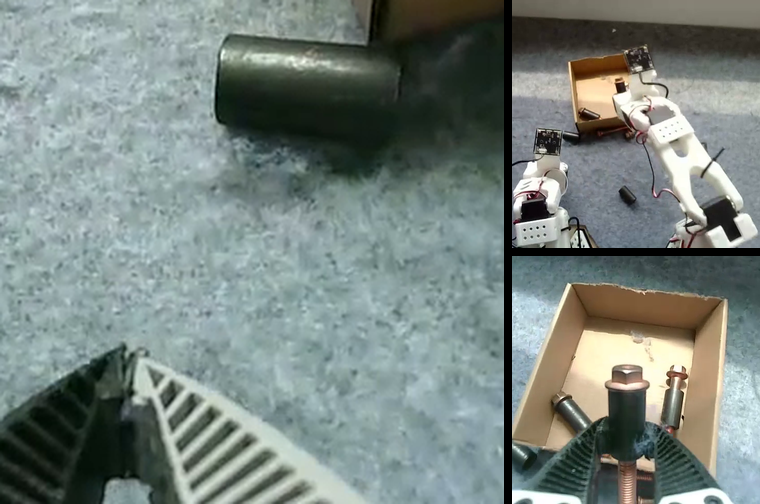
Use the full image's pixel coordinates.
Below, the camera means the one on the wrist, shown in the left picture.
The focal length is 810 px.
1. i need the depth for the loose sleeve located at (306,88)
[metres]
About 0.151 m.
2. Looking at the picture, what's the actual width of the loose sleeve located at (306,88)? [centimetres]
About 1.7 cm.
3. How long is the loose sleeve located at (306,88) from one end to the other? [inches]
About 1.3 in.
